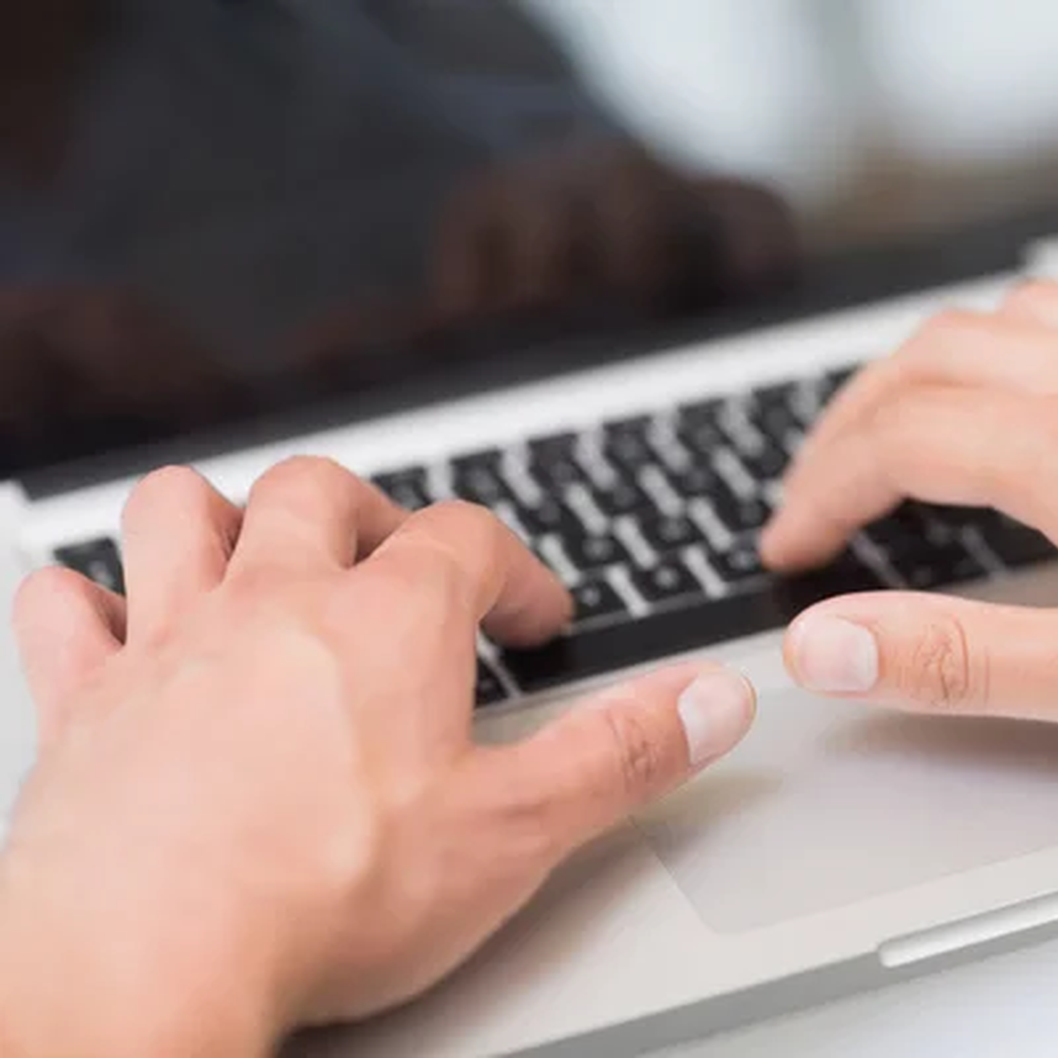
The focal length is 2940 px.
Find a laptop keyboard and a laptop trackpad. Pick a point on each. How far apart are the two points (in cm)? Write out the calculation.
Laptop keyboard: at (675, 535), depth ≈ 66.0 cm
Laptop trackpad: at (879, 805), depth ≈ 58.9 cm
Difference across the image ≈ 6.9 cm
Depth difference = 66.0 - 58.9 = 7.1 cm
Straight-line distance = √(difference across the image² + depth difference²) = √(6.9² + 7.1²) = 9.9 cm
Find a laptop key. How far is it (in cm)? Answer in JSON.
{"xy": [681, 628], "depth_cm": 63.7}
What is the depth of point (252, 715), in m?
0.552
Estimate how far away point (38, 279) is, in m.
0.650
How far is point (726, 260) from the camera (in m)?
0.712
